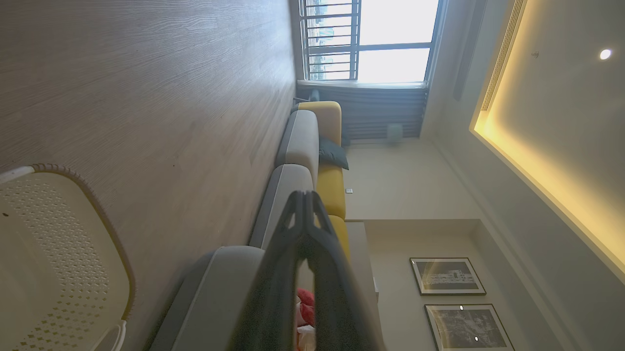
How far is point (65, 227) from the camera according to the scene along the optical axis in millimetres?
362

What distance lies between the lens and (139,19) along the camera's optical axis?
0.627m

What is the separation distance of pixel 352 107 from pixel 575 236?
2.920 meters

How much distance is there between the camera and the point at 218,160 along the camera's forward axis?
107.5 centimetres

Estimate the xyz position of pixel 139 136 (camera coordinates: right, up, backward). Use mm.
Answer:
(-455, 84, -630)

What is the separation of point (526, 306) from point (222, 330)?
274.2 cm

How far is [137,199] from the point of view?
0.618 metres

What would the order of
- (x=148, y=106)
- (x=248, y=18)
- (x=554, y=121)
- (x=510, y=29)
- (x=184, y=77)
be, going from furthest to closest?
(x=510, y=29) → (x=554, y=121) → (x=248, y=18) → (x=184, y=77) → (x=148, y=106)

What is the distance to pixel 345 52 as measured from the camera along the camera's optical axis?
12.154 feet

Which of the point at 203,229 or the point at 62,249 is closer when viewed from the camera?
the point at 62,249

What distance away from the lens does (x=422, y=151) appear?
3.823m

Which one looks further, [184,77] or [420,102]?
[420,102]

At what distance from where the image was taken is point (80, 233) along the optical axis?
37.0cm

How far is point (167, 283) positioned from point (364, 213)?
88.29 inches

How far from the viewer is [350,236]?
2455 mm

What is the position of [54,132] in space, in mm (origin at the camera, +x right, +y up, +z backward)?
(-473, 67, -424)

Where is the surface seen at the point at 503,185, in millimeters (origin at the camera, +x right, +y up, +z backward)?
(2178, -197, -2636)

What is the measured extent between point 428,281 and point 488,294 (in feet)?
1.889

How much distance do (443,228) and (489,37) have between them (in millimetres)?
2487

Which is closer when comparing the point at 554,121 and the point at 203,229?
the point at 203,229

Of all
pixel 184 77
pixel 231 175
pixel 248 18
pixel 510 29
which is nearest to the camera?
pixel 184 77

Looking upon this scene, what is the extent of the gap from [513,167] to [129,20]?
327.0 centimetres

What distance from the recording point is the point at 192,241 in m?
0.861
